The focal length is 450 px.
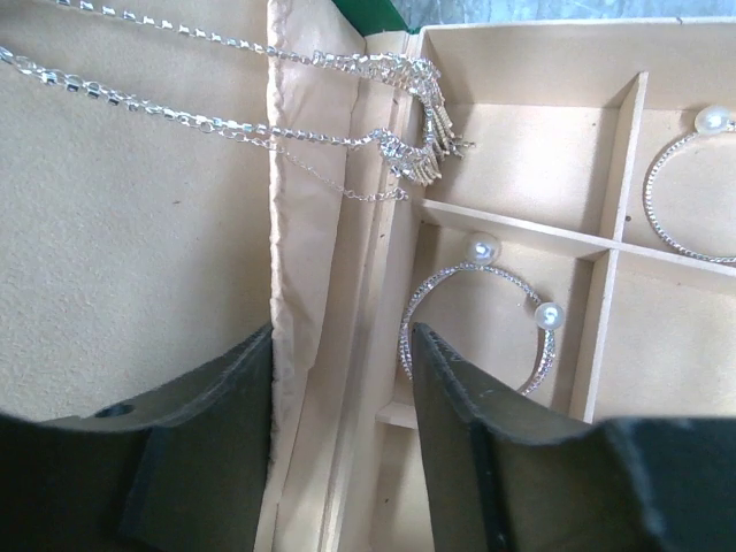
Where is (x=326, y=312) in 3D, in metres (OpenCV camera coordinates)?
(-0.015, 0.012, 0.164)

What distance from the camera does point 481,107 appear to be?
22.5cm

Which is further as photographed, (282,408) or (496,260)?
(496,260)

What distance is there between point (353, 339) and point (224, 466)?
0.08 meters

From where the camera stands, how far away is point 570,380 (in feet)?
0.64

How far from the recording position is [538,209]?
0.21 m

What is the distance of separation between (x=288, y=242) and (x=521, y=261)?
4.83 inches

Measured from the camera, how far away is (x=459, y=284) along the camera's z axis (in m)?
0.21

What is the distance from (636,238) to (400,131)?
0.389ft

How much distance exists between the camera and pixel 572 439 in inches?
1.63

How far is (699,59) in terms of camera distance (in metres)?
0.16

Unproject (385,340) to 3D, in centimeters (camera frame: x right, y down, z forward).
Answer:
(0.8, 2.6, 18.6)

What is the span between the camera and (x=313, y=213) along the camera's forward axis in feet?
0.48

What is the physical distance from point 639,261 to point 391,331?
103mm

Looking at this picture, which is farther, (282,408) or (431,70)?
(431,70)

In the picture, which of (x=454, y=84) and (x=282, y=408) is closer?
(x=282, y=408)

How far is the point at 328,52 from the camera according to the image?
0.15 metres

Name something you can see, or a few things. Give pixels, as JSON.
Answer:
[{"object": "pearl-tipped bangle", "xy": [477, 322]}]
